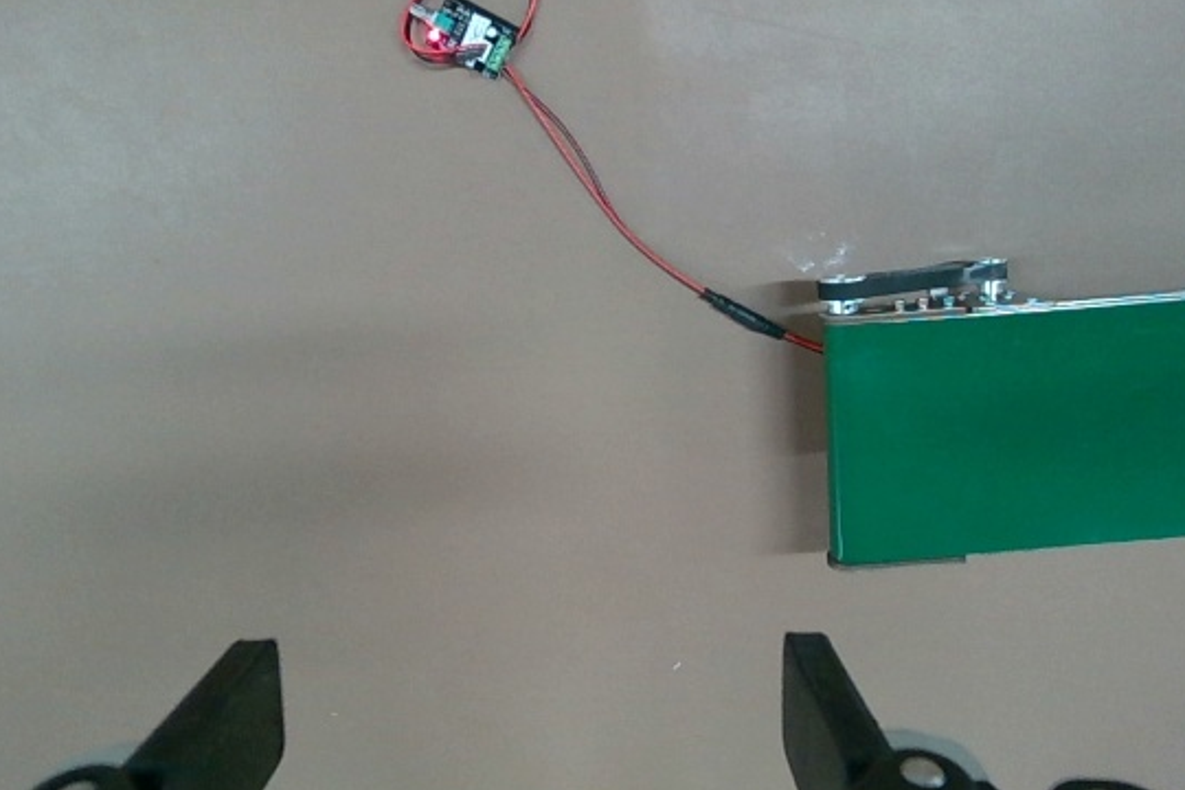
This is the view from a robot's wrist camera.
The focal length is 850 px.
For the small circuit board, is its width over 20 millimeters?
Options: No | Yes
Yes
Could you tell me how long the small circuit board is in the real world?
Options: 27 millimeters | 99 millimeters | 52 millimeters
52 millimeters
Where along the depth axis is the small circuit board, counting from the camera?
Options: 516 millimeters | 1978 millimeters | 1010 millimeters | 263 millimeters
516 millimeters
